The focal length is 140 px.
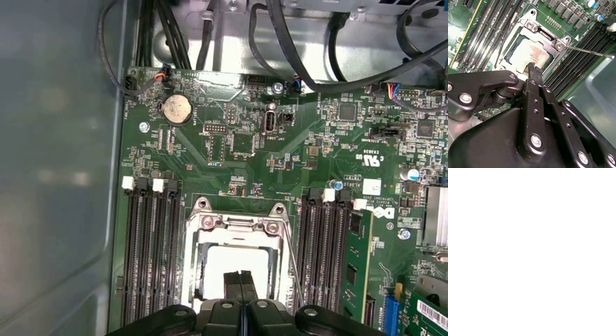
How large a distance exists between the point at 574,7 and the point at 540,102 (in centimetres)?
13.0

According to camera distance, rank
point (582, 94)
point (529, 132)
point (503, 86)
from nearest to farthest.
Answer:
point (529, 132) → point (503, 86) → point (582, 94)

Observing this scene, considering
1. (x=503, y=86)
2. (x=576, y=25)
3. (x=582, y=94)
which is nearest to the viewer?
(x=503, y=86)

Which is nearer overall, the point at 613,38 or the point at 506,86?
the point at 506,86

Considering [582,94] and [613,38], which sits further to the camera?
[582,94]

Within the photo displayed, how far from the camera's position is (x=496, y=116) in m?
0.075

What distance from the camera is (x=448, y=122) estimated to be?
0.209 feet

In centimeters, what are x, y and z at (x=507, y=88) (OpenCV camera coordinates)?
(-1.9, 0.3, 10.5)

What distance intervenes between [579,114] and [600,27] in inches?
4.62

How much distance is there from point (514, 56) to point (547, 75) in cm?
5.7

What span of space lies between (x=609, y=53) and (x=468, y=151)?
8.23 inches

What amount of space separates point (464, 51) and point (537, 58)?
9.6cm

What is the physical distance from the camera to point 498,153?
0.056m

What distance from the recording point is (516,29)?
17.1 centimetres

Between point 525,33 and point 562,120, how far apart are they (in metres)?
0.121

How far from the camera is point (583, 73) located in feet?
0.681

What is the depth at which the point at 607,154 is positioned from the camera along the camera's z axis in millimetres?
84

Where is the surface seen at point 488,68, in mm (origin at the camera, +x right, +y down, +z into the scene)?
(-63, -23, 194)

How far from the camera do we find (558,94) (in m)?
0.226

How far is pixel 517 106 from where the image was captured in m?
0.106

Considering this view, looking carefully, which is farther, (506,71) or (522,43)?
(522,43)

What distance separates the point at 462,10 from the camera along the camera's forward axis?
0.510 ft

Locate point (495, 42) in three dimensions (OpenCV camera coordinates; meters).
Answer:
(-0.047, -0.054, 0.175)
